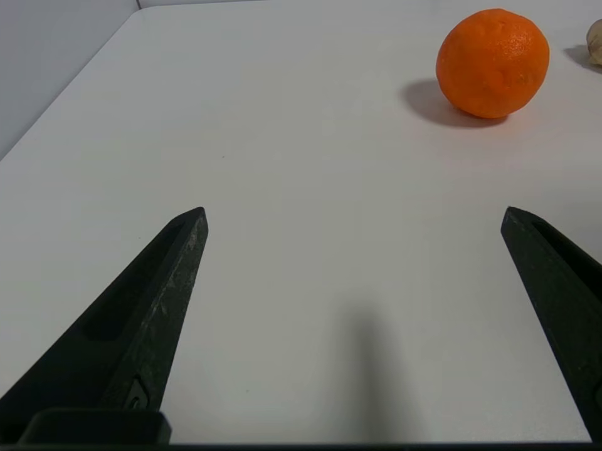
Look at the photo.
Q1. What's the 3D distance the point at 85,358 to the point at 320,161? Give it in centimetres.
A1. My estimate is 23.7cm.

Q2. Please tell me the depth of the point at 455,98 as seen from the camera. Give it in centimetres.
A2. About 29.8cm from the camera.

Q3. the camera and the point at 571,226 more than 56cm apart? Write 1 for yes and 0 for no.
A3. 0

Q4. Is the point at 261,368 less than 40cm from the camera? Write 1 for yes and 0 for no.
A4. 1

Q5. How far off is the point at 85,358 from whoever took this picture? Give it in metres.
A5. Somewhere near 0.071m.

